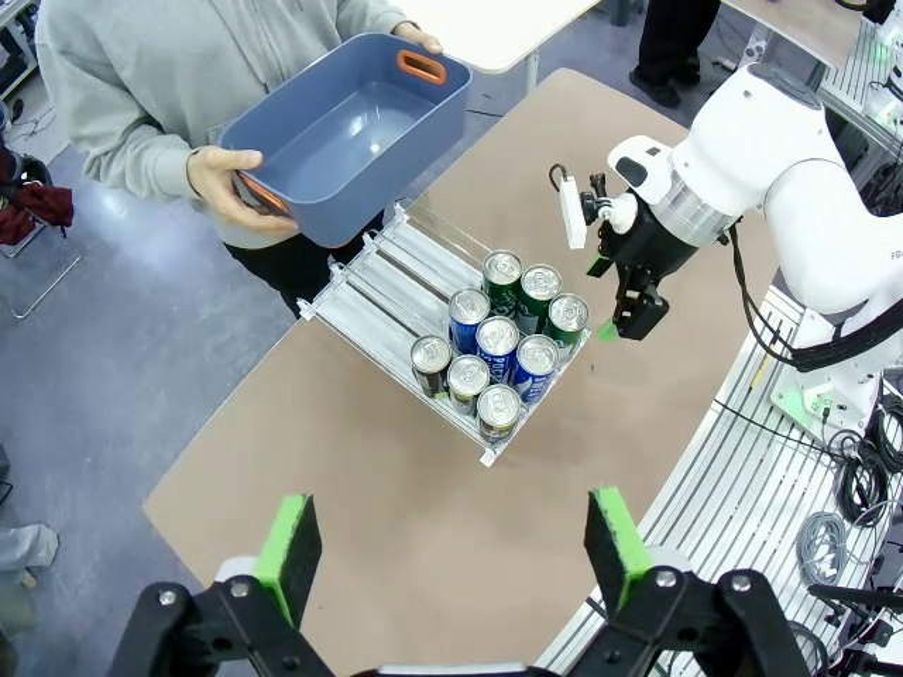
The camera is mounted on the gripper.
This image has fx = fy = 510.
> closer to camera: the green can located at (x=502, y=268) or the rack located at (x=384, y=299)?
green can
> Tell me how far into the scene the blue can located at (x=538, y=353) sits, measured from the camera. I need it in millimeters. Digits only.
598
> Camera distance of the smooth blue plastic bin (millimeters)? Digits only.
672
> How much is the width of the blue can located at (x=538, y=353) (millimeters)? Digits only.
45
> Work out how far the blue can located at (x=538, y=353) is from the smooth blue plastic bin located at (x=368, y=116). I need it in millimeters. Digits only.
410
